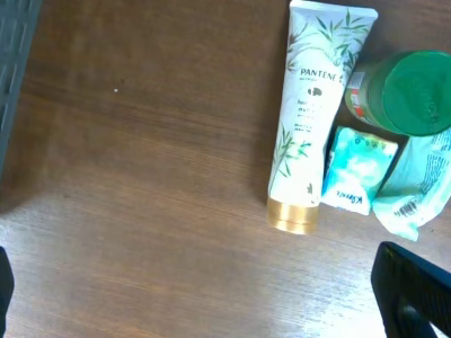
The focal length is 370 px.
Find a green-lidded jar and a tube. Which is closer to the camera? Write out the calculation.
Green-lidded jar: pixel (408, 90), depth ≈ 27.4 cm
Tube: pixel (330, 27), depth ≈ 32.6 cm
Depths: 27.4 < 32.6
Answer: green-lidded jar
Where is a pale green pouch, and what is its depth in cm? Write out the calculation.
Location: (363, 152)
Endpoints: (345, 209), (368, 134)
Size in pixels = √((368 − 345)² + (209 − 134)²) = 78 px
Physical size ≈ 7.4 cm
Depth = focal length × physical size ÷ size in pixels = 370 × 7.4 ÷ 78 = 35.1 cm
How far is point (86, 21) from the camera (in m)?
0.359
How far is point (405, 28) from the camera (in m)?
0.346
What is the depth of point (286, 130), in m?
0.333
